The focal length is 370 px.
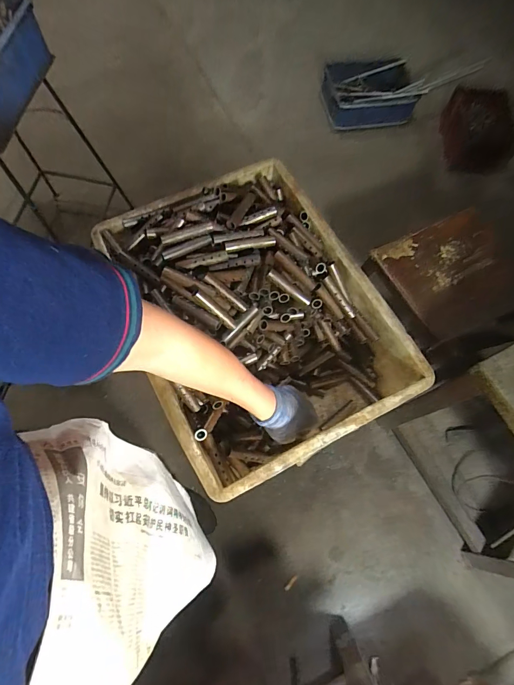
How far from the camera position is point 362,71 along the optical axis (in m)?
1.933

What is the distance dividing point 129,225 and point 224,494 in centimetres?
42.9

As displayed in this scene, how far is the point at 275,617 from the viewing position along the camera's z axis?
1098 mm

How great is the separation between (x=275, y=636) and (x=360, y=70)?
2.471m

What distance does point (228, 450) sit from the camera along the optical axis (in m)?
0.542

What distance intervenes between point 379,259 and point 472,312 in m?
0.291

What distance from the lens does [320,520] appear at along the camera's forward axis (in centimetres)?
117.5

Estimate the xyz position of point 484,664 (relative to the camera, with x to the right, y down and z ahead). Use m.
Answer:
(0.645, 0.913, 1.056)

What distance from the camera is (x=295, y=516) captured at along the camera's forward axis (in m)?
1.179

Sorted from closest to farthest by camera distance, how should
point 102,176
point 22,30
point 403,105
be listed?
point 22,30 < point 102,176 < point 403,105

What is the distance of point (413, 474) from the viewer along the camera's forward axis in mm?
1243

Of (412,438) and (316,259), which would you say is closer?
(316,259)

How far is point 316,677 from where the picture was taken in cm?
101.9

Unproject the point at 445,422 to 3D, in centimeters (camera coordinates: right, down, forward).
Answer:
(67.8, 28.6, 133.9)

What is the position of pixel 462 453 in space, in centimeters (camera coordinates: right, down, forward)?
(69.8, 37.6, 126.2)

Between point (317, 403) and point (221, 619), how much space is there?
866mm

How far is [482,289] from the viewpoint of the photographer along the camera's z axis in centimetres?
105.6

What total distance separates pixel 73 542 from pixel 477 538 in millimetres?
1287

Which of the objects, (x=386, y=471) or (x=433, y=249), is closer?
(x=433, y=249)

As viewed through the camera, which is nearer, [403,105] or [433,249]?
[433,249]

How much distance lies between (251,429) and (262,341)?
140 millimetres

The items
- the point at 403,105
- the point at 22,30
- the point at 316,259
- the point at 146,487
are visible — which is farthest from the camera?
the point at 403,105

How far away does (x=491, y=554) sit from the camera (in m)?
1.071
